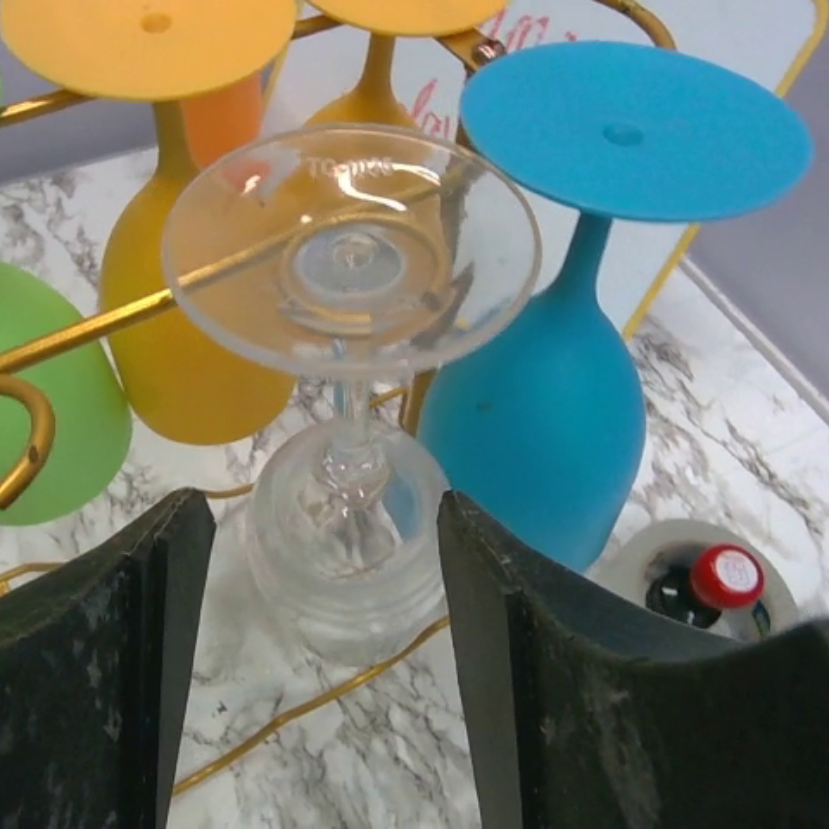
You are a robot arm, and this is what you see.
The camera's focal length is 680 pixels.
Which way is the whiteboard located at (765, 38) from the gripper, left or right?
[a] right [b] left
[a] right
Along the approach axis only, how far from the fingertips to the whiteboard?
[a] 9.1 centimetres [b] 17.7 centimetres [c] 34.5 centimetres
[c] 34.5 centimetres
